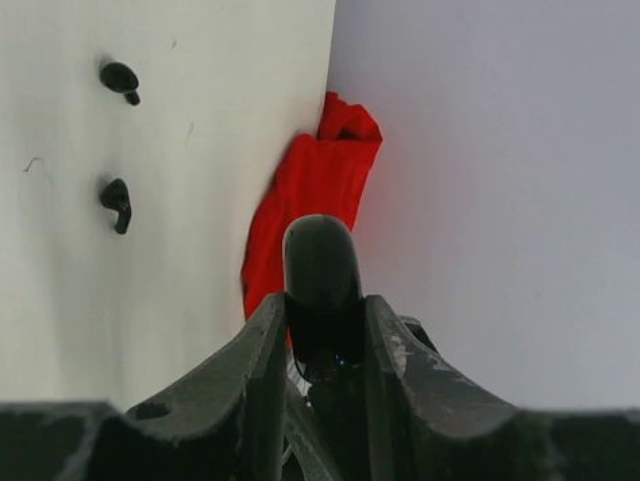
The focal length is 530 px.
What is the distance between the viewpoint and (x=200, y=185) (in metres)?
0.372

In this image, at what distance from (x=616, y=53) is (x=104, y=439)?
0.747 m

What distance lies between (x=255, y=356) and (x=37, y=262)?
0.171 meters

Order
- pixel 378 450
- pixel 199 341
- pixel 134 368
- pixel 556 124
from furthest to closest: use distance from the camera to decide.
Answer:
pixel 556 124 → pixel 199 341 → pixel 134 368 → pixel 378 450

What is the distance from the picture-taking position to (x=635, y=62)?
0.628m

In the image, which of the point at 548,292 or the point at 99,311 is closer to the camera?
the point at 99,311

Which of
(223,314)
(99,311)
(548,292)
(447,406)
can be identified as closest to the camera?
(447,406)

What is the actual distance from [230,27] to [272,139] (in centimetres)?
14.7

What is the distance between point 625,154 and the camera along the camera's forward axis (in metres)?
0.659

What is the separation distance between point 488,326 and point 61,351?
64.0cm

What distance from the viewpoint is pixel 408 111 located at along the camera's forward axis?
71.3 centimetres

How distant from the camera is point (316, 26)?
22.69 inches

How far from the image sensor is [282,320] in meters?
0.123

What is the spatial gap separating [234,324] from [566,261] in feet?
1.562

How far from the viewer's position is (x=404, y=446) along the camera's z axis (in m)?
0.072

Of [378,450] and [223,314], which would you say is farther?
[223,314]

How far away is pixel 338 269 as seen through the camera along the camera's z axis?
0.470ft

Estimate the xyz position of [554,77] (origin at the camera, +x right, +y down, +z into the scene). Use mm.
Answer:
(298, -207, 655)

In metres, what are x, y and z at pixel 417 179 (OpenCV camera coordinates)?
(0.138, -0.086, 0.736)

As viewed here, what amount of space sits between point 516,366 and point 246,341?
0.759 meters

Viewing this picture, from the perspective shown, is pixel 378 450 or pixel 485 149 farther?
pixel 485 149

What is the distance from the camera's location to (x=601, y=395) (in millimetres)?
759

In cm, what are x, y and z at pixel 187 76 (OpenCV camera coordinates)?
(-8.2, -10.1, 32.3)
